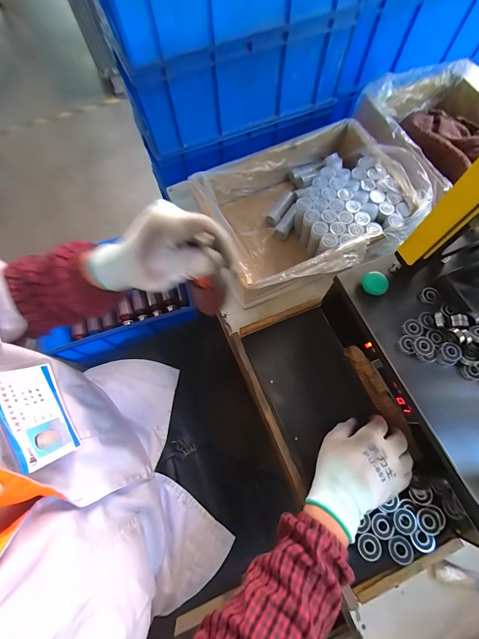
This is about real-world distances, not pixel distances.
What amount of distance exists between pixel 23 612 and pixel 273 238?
0.571 metres

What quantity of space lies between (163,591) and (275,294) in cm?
47.0

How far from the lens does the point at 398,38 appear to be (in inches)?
24.50

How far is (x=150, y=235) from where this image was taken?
9.71 inches

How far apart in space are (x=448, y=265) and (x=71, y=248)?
0.535 meters

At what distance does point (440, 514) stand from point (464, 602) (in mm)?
117

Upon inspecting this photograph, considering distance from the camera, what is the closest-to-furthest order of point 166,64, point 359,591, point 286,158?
point 359,591 → point 166,64 → point 286,158

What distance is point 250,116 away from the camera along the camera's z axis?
637mm

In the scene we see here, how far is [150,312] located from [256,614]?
2.659ft

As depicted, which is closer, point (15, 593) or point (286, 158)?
point (15, 593)

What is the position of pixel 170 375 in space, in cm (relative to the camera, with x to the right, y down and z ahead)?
(-14.0, 11.3, 55.0)

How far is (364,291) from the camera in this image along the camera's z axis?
1.335 feet

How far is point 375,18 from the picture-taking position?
0.566m

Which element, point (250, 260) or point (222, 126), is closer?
point (250, 260)

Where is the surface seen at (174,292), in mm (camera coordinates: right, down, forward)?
(-223, -93, 928)

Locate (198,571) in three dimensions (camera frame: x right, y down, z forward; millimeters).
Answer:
(-63, 392, 423)

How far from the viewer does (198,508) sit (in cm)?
44.6

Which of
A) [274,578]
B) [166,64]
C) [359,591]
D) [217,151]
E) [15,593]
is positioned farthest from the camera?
[217,151]

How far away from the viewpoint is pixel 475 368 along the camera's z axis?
0.358 m

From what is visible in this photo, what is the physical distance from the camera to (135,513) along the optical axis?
30.4 centimetres

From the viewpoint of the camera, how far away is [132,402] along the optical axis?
0.472 meters

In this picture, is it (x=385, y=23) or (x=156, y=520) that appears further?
(x=385, y=23)

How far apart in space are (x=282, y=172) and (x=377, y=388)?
0.478 m
